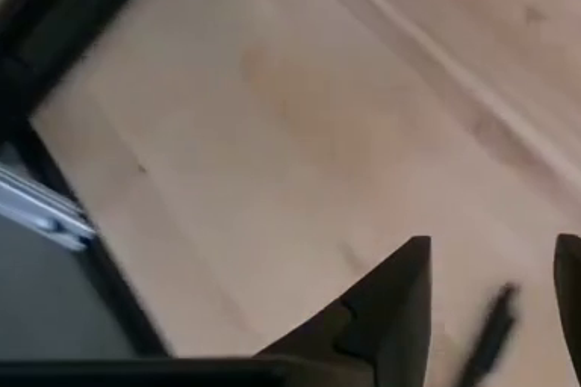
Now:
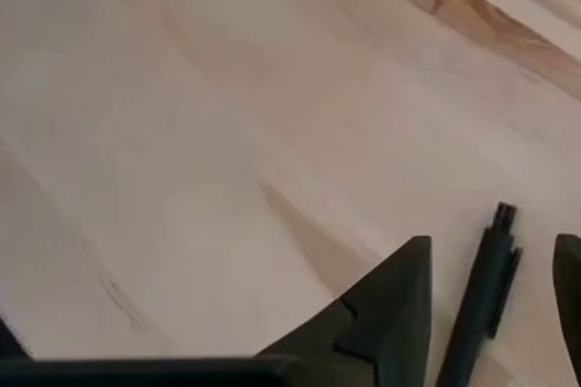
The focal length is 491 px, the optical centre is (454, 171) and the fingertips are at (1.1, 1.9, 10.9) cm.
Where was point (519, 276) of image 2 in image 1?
[516, 333]
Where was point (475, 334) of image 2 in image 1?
[479, 372]
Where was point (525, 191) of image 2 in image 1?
[525, 274]
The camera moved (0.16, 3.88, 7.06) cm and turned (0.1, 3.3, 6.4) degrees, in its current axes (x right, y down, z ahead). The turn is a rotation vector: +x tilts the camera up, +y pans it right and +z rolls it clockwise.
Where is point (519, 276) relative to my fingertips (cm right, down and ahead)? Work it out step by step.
Match in image 1: (516, 333)
Lens distortion: small
Corrected for the turn = (516, 333) rotated by (-0.1, -3.3, -6.4) degrees = (505, 327)
Parallax in y = 327 - 276 = 51 px
Pixels from centre = 327 - 171 = 156 px
Depth = (focal length * move down - pixels from centre * move ahead) / parallax = (491 * 3.88 - 156 * 7.06) / 51 = (1905.08 - 1101.36) / 51 = 803.72 / 51 = 15.8 cm
Right of the camera = (x - centre x) * depth / focal length = (519 - 454) * 15.8 / 491 = 2.1 cm
Down from the camera = (y - centre y) * depth / focal length = (276 - 171) * 15.8 / 491 = 3.4 cm
Offset = (right, down, depth) - fingertips = (2.1, 3.4, 15.8) - (1.1, 1.9, 10.9) = (1.0, 1.5, 4.9) cm
Between the fingers? no
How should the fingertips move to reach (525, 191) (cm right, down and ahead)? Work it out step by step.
Match in image 1: (525, 274)
Lens distortion: small
Corrected for the turn = (525, 274) rotated by (-0.1, -3.3, -6.4) degrees = (507, 267)
Parallax in y = 267 - 191 = 76 px
Pixels from centre = 267 - 171 = 96 px
Depth = (focal length * move down - pixels from centre * move ahead) / parallax = (491 * 3.88 - 96 * 7.06) / 76 = (1905.08 - 677.76) / 76 = 1227.32 / 76 = 16.1 cm
Right of the camera = (x - centre x) * depth / focal length = (525 - 454) * 16.1 / 491 = 2.3 cm
Down from the camera = (y - centre y) * depth / focal length = (191 - 171) * 16.1 / 491 = 0.7 cm
Offset = (right, down, depth) - fingertips = (2.3, 0.7, 16.1) - (1.1, 1.9, 10.9) = (1.2, -1.2, 5.2) cm
Between the fingers? no
